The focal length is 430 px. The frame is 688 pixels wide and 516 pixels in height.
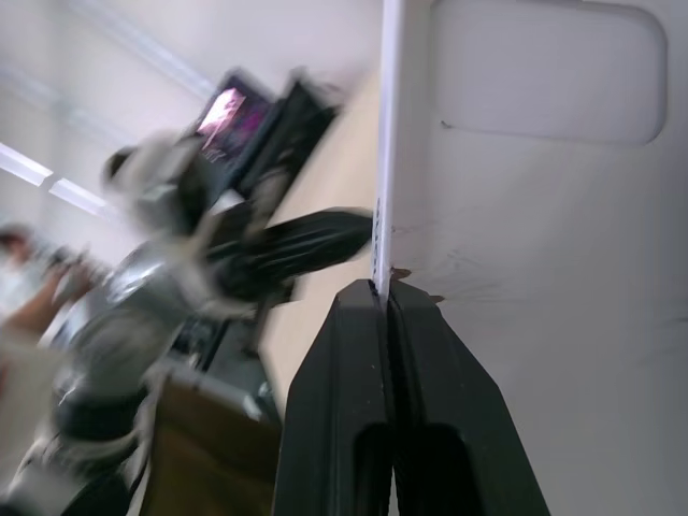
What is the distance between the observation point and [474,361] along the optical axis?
2.62 inches

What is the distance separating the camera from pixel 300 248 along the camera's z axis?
0.744 ft

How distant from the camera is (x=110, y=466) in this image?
0.297 m

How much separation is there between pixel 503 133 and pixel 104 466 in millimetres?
328

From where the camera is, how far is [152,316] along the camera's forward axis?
28.9 centimetres

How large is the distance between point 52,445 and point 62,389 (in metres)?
0.039

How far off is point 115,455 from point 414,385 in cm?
31.5

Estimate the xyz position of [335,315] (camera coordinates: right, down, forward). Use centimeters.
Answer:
(0.0, 1.1, 7.8)

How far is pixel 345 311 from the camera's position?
7.8 centimetres

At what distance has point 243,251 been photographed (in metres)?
0.231

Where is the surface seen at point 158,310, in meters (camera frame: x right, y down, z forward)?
(-0.124, 0.036, 0.291)

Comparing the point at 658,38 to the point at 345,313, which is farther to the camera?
the point at 658,38

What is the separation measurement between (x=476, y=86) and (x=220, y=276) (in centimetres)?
16.4

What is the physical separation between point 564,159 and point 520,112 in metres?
0.019

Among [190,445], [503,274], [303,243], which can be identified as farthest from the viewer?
[190,445]

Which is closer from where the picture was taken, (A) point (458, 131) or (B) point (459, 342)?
(B) point (459, 342)

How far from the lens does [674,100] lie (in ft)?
0.428

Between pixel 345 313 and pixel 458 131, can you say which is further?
pixel 458 131

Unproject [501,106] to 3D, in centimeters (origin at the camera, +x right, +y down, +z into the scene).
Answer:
(4.8, -4.4, 12.3)

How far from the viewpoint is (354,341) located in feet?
0.230

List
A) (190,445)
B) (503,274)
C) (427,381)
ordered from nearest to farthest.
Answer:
(427,381), (503,274), (190,445)

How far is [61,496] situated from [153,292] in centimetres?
14.4

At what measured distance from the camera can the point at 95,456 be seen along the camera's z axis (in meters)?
0.288
